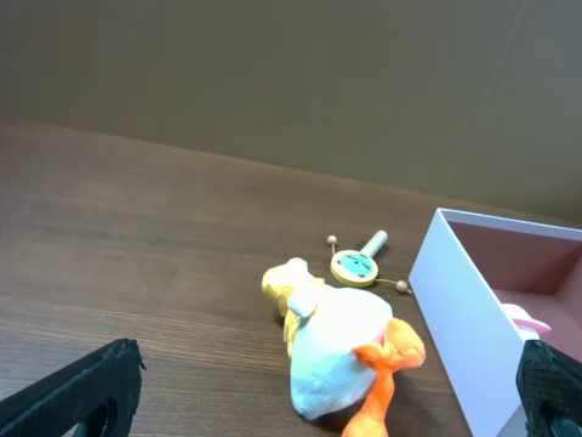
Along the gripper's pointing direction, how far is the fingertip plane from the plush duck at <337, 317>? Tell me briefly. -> Still 12.6 centimetres.
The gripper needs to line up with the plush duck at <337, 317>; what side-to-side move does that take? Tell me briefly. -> Roughly 0.4 centimetres to the right.
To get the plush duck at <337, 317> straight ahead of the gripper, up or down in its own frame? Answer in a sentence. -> Shift down.
